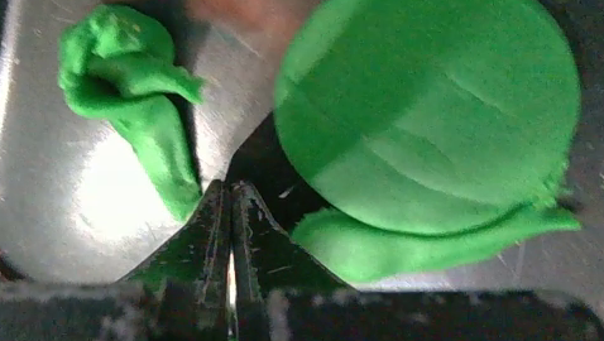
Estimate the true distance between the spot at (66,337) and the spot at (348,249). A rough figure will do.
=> 12 cm
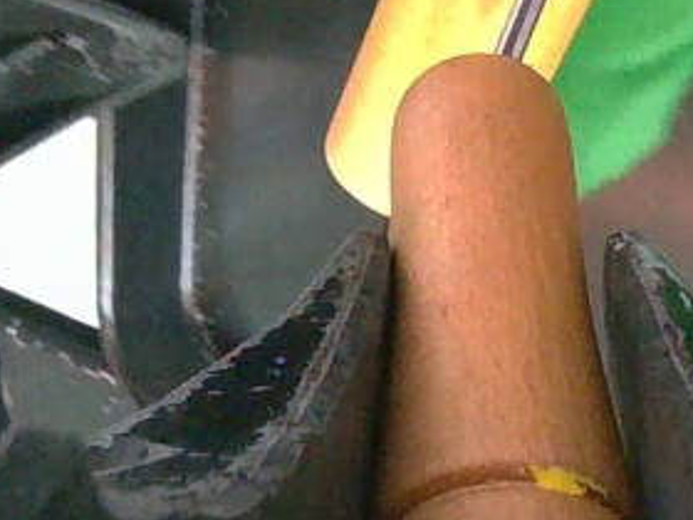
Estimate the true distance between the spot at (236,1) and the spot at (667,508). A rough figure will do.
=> 22 cm
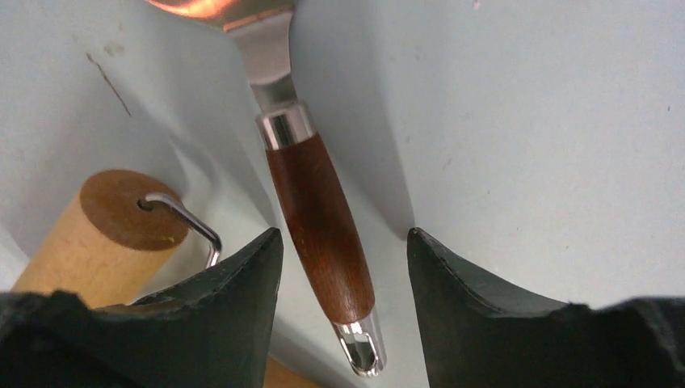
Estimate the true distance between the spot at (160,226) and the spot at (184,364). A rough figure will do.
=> 8 cm
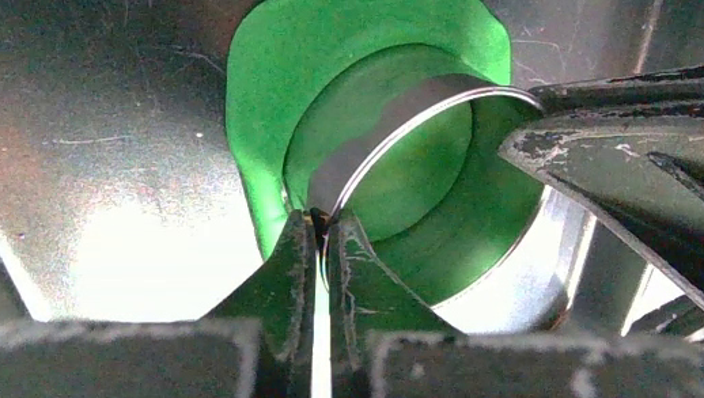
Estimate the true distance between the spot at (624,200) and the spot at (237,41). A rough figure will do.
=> 11 cm
